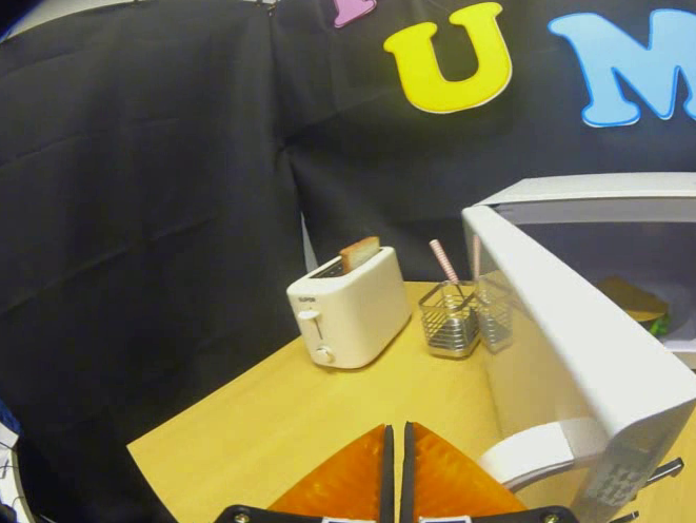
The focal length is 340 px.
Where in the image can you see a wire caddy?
(454, 316)

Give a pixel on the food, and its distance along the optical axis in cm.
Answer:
(640, 304), 30.5 cm

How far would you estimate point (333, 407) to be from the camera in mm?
446

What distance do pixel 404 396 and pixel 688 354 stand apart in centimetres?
37.3

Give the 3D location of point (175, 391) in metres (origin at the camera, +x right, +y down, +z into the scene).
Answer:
(-0.503, 0.395, 0.821)

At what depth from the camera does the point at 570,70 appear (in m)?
0.466

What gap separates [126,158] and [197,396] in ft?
2.547

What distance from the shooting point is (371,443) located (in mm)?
116

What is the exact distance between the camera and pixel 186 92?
0.835 m

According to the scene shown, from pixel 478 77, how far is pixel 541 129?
0.627ft

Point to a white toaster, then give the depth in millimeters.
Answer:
(349,304), 501 millimeters

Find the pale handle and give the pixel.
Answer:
[538, 452]

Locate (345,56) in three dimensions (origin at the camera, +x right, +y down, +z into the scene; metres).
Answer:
(-0.035, -0.652, 0.799)

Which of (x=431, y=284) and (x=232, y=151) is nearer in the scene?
(x=431, y=284)

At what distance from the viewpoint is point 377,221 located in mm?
924

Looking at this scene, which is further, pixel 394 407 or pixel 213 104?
pixel 213 104

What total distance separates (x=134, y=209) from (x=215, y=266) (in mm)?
300

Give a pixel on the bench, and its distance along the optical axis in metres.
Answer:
[312, 405], 0.462 metres

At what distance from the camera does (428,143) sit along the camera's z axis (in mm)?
744

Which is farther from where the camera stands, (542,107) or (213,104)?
(213,104)

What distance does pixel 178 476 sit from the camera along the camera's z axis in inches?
13.84

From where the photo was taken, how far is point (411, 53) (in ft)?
2.241
